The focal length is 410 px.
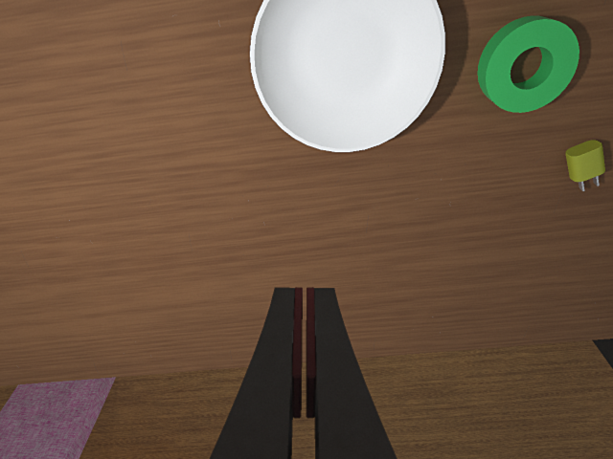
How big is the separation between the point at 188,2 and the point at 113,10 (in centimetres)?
5.9

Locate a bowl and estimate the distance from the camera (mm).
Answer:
[347, 67], 336 mm

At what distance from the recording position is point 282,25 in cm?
31.1

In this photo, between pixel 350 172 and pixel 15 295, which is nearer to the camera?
pixel 350 172

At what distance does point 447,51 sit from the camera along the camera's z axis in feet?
1.09

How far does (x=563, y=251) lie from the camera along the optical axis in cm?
44.4

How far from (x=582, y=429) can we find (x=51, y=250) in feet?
7.48

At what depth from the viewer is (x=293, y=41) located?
12.75 inches

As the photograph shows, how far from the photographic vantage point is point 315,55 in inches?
13.04

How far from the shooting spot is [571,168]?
0.38 meters

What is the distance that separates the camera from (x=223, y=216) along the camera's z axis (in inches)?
16.65

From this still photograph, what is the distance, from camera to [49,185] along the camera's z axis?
0.40 meters

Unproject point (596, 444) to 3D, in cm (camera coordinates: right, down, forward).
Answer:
(136.6, 101.3, 194.7)

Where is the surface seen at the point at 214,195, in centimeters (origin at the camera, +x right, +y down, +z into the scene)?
(-9.1, -3.4, 40.9)

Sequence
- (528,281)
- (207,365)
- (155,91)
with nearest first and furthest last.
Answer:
(155,91), (528,281), (207,365)

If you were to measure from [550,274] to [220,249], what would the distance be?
0.37 metres

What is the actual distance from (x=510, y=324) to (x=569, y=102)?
275 mm

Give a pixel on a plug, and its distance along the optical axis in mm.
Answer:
(585, 162), 367 mm

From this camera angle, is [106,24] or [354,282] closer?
[106,24]
